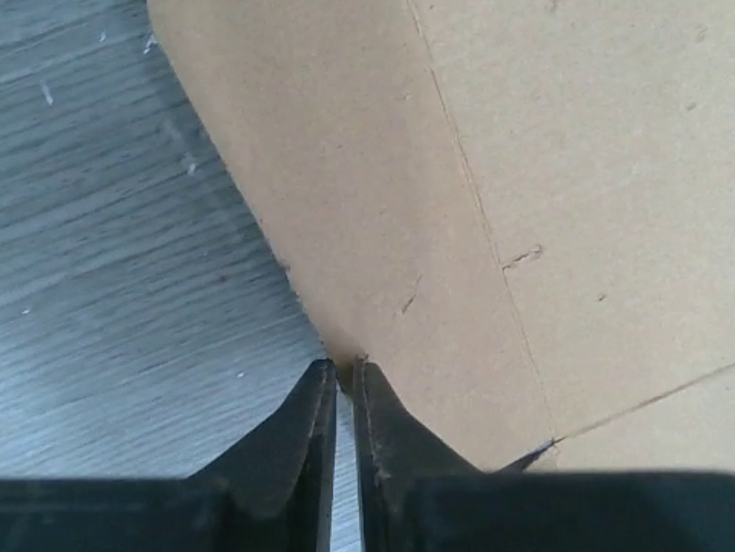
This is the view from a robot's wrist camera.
**Question:** what is distance of the cardboard near <602, 155> to the camera
(in inches) No need to be exact. Digits only.
**Answer:** 7

**Question:** what is distance of point <78, 262> to the camera
(in inches) No need to be exact. Digits only.
**Answer:** 6

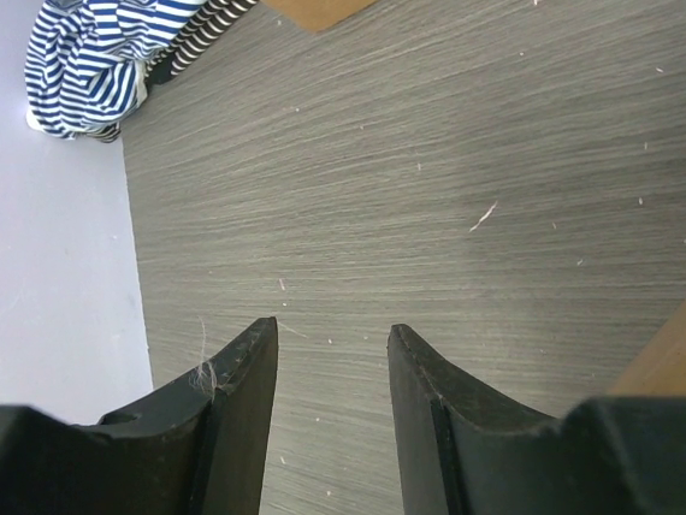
**Question:** what is distance of the cloth near <106, 35> to the camera
(in inches) No need to be exact. Digits only.
**Answer:** 15

**Question:** what is distance of point <430, 117> to the camera
(in inches) No need to be exact. Digits only.
**Answer:** 12

